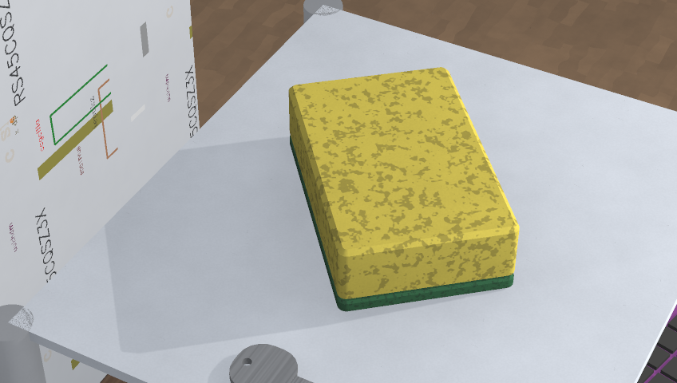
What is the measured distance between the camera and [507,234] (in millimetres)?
563

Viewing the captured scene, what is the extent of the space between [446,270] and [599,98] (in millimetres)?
158

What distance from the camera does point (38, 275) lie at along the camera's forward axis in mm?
1037

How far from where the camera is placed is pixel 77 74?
1.00m

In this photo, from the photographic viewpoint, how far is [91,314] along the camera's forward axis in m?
0.57

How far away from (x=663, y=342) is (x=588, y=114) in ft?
0.99

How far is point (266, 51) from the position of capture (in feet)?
7.97

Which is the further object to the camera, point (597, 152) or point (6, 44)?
point (6, 44)

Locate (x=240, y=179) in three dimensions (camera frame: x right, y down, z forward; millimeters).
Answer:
(-43, -5, 635)

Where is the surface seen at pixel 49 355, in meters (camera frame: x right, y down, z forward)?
(-0.220, 0.124, 1.086)

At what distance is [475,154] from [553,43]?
1893 millimetres

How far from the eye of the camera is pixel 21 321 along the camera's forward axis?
1.867ft

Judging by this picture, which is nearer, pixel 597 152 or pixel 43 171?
pixel 597 152

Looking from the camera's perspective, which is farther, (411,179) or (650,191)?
(650,191)

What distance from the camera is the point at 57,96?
0.99 metres

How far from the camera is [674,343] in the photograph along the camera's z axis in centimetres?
92.5

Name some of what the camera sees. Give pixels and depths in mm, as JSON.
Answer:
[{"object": "sponge", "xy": [400, 189], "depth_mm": 580}]

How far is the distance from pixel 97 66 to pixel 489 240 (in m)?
0.52
